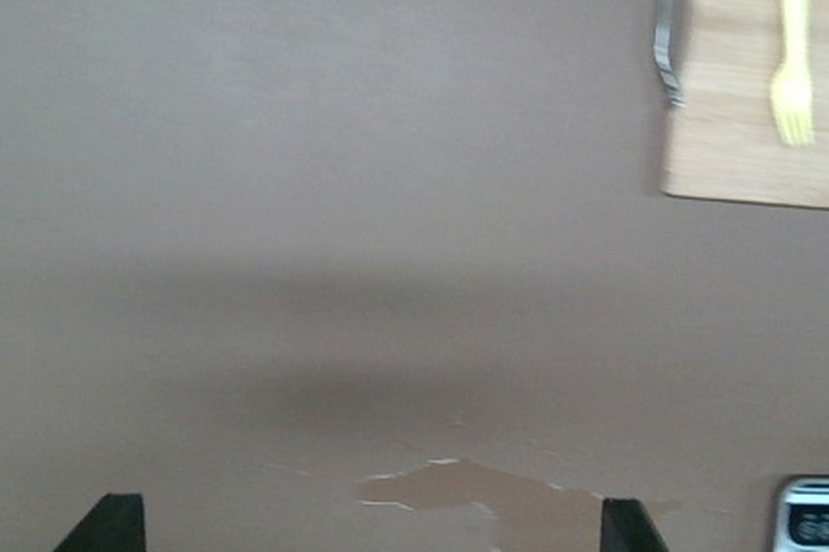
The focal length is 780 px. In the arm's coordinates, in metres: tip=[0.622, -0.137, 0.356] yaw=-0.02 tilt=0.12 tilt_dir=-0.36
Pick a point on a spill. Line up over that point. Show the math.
Spill: at (545, 525)
Going straight down, the gripper lands at: (349, 249)
Gap right in the image ≈ 0.134 m
Gap up in the image ≈ -0.207 m
Image right, in the arm's axes = (cos(yaw), sin(yaw)) = (cos(-0.02), sin(-0.02)) = (1.000, -0.020)
Image up, in the arm's axes = (-sin(yaw), cos(yaw)) = (0.020, 1.000)
Move = gap right × image right + gap up × image up = 0.134 × (1.000, -0.020) + (-0.207) × (0.020, 1.000) = (0.130, -0.210) m
New position = tip + move = (0.622, -0.137) + (0.130, -0.210) = (0.752, -0.347) m
Distance to move = √(0.130² + (-0.210)²) = 0.247 m
Lined up before the move (within 0.02 m)? 0.247 ≥ 0.02, so no
